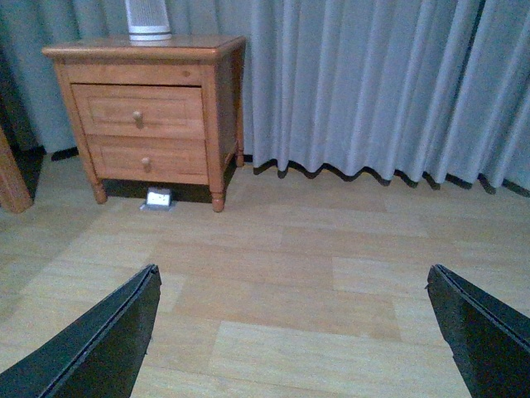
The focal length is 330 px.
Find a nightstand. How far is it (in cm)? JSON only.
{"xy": [153, 107], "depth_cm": 88.9}
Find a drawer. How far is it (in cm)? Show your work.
Position in the image: (131, 111)
Endpoints: (78, 110), (202, 113)
Span in pixels = sqrt((202 - 78)**2 + (113 - 110)**2) = 124 px
True span ~ 35.2 cm
Depth = focal length * true span / span in pixels = 330 * 35.2 / 124 = 93.7 cm
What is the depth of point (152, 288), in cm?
9.5
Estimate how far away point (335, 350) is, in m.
0.677
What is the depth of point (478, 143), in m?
1.018
